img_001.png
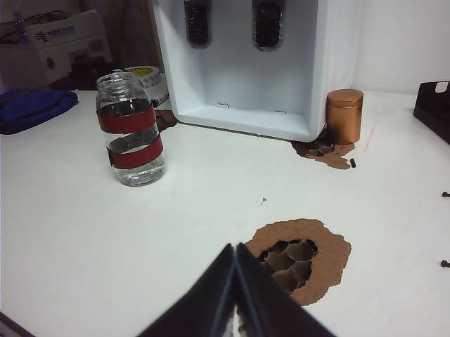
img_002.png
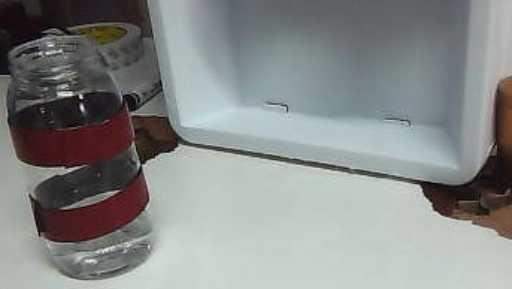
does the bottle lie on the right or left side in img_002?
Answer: left
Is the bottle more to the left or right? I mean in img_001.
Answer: left
